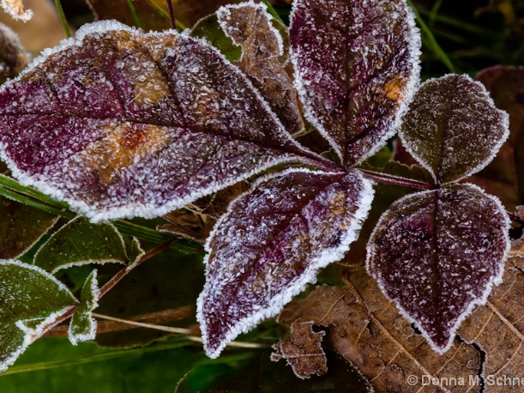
depth to the maroon leaf with frost at column 132, row 122 (meters):
0.140
distance from the brown withered leaf at column 382, row 339 to the maroon leaf with frost at column 132, row 122 (meters):
0.060
distance camera to the brown withered leaf at column 382, row 339 (meters):
0.163
